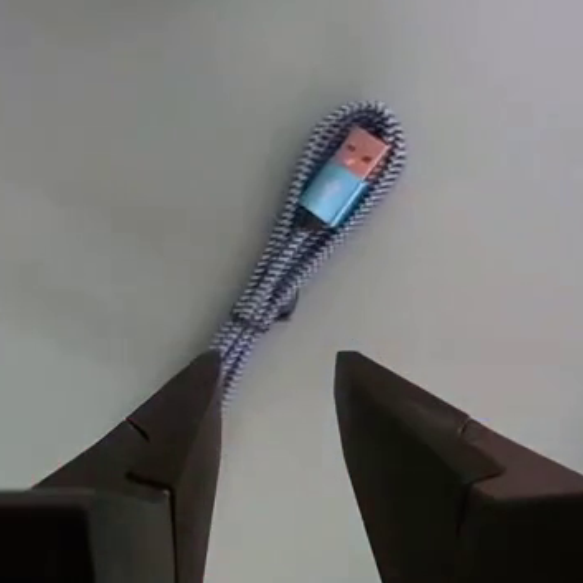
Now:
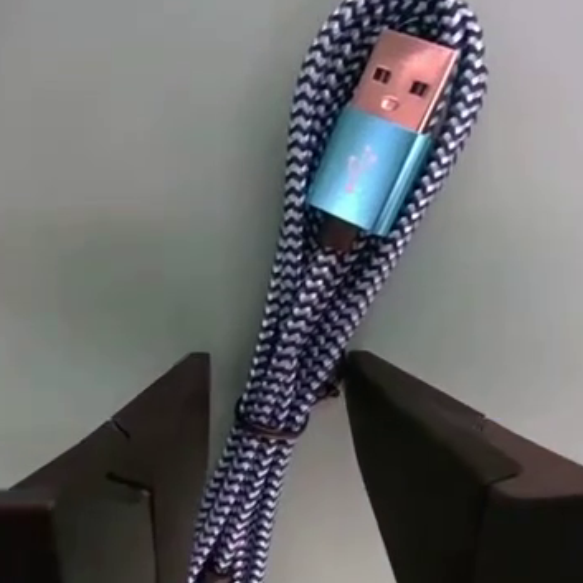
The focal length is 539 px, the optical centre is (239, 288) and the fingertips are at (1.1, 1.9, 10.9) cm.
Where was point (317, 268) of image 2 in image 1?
[296, 238]
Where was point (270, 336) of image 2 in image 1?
[261, 271]
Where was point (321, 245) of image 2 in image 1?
[301, 226]
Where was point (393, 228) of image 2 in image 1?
[340, 226]
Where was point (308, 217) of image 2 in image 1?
[297, 211]
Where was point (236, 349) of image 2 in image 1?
[236, 271]
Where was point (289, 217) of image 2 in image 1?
[287, 208]
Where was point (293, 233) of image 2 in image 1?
[287, 217]
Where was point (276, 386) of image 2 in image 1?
[258, 299]
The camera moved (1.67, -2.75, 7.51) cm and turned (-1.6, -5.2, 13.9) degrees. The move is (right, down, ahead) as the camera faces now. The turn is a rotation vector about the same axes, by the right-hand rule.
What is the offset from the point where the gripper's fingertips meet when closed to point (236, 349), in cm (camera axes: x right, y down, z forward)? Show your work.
Match in image 1: (236, 271)
Lens distortion: small
With the camera's turn undone = (236, 271) rotated by (1.6, 5.2, -13.9) degrees = (279, 251)
Disparity in y = 251 - 349 = -98 px
Pixels from centre = 251 - 288 = -37 px
Depth = (focal length · move down - pixels from centre · move ahead) / disparity = (539 · (-2.75) - (-37) · 7.51) / (-98) = (-1482.25 - (-277.87)) / (-98) = -1204.38 / (-98) = 12.3 cm
Right of the camera = (x - centre x) · depth / focal length = (236 - 239) · 12.3 / 539 = -0.1 cm
Down from the camera = (y - centre y) · depth / focal length = (349 - 288) · 12.3 / 539 = 1.4 cm
Offset = (right, down, depth) - fingertips = (-0.1, 1.4, 12.3) - (1.1, 1.9, 10.9) = (-1.2, -0.5, 1.4) cm
Would closing now pinch that exact spot? maybe
